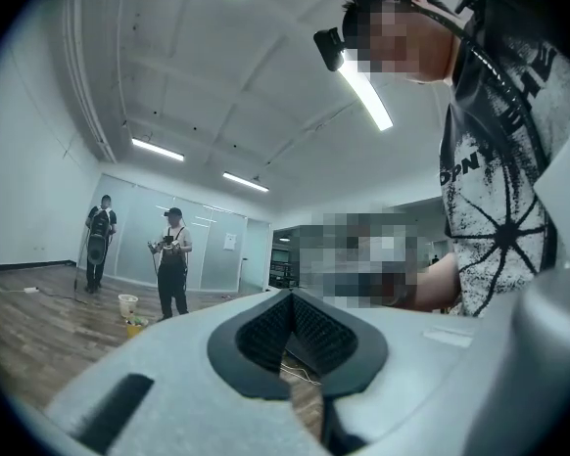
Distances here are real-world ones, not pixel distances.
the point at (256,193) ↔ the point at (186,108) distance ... 278 cm
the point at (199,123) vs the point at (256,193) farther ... the point at (256,193)
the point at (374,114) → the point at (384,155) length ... 152 cm
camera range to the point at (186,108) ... 188 cm
